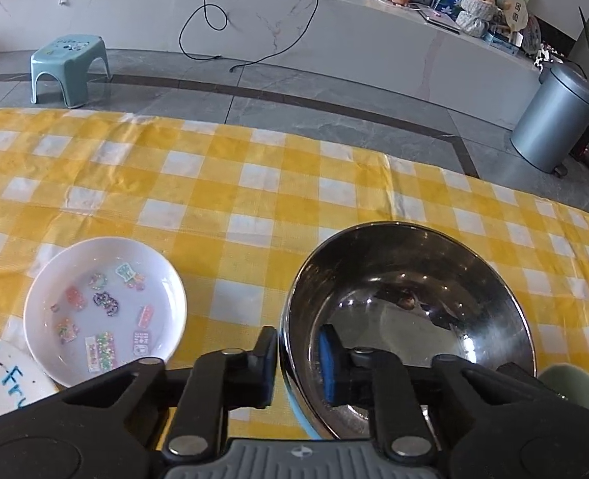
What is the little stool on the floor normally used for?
It is normally used for sitting or stepping on.
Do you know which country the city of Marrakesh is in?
Morocco
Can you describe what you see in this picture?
My black gripper is over a table with a checked cloth, where there is a shiny metal bowl and a white dish with small colourful pictures, with a small stool and a grey bin on the tiled floor beyond.
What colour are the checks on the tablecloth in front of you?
Yellow and white
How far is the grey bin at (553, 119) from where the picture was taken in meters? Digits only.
1.091
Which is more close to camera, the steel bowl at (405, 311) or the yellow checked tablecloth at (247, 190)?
steel bowl
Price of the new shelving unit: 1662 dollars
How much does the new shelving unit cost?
1662 dollars
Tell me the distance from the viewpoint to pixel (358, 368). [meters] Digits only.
0.101
